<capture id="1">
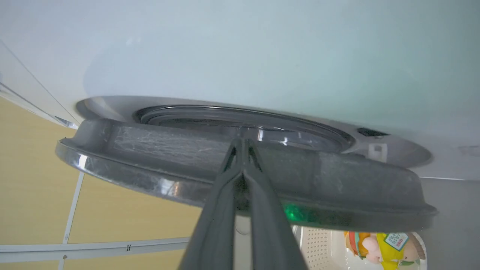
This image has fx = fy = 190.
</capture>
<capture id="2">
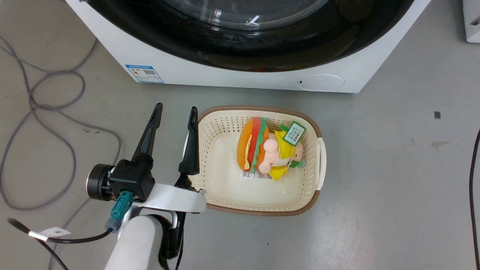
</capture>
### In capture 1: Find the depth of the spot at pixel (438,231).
418 millimetres

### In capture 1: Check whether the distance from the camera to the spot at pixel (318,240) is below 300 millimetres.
no

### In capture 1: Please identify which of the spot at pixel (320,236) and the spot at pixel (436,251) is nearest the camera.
the spot at pixel (436,251)

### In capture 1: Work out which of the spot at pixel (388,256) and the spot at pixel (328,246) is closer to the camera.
the spot at pixel (388,256)

